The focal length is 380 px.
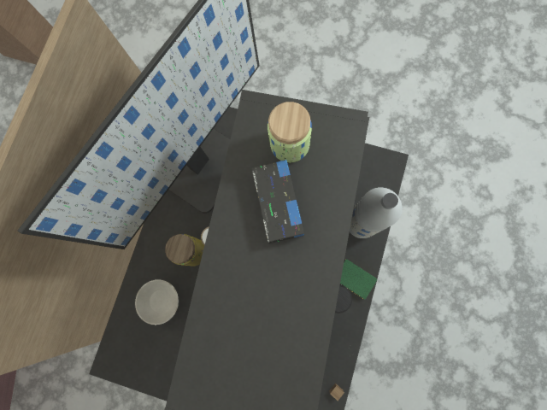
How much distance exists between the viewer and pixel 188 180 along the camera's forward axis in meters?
1.080

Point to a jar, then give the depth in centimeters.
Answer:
(290, 131), 51.9 centimeters

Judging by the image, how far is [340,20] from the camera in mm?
1906

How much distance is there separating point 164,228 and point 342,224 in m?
0.632

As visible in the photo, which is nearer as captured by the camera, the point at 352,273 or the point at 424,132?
the point at 352,273

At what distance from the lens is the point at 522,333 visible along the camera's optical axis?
5.233 feet

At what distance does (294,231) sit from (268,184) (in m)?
0.082

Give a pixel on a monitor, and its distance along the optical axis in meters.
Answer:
(156, 134), 0.744 meters

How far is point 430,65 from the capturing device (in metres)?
1.838

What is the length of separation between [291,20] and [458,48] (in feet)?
2.732

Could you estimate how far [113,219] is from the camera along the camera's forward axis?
0.787 meters

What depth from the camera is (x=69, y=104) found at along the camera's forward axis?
2.800 ft

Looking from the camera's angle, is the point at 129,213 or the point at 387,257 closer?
the point at 129,213

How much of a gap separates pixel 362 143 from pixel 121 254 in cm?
99.6

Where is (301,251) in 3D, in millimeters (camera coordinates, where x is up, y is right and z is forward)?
(-72, 43, 585)

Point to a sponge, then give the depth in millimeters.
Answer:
(356, 279), 992 millimeters

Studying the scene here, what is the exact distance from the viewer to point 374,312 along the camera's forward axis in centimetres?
164.2

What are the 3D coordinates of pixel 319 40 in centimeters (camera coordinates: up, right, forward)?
(81.7, 22.7, 189.2)

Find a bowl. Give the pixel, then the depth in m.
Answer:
[156,301], 1.029 m

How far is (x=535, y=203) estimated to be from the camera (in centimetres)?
169.1

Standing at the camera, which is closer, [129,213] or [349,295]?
[129,213]
